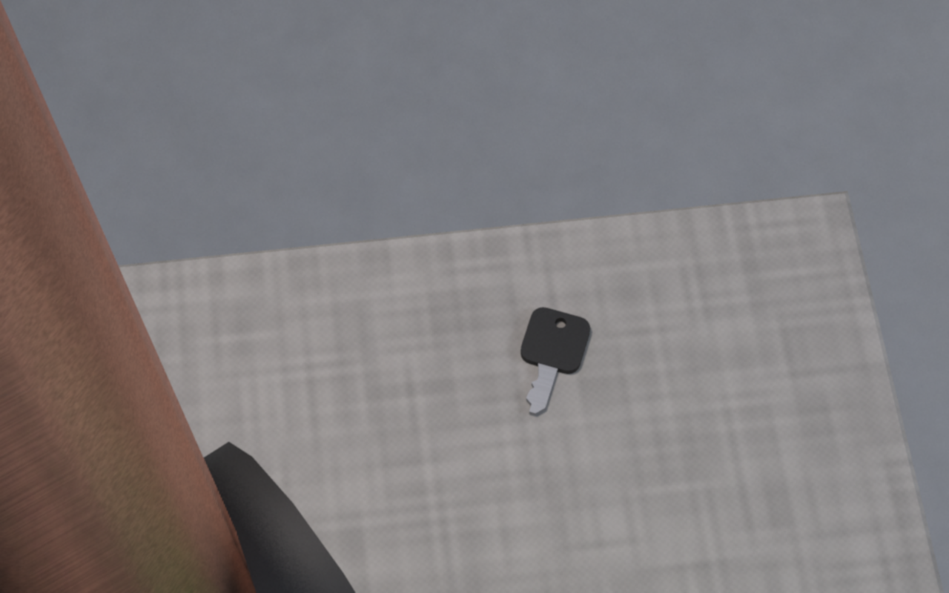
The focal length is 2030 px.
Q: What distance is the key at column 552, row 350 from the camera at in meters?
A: I'd say 0.713m.
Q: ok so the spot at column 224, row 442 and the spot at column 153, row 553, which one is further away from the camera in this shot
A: the spot at column 224, row 442
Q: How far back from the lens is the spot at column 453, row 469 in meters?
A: 0.695m.
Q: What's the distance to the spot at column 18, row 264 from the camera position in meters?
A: I'd say 0.377m.
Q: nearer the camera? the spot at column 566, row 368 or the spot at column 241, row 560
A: Going with the spot at column 241, row 560.
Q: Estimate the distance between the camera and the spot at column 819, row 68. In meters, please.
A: That's 1.790m.
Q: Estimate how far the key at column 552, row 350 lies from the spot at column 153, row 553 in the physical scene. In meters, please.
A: Estimated: 0.288m.
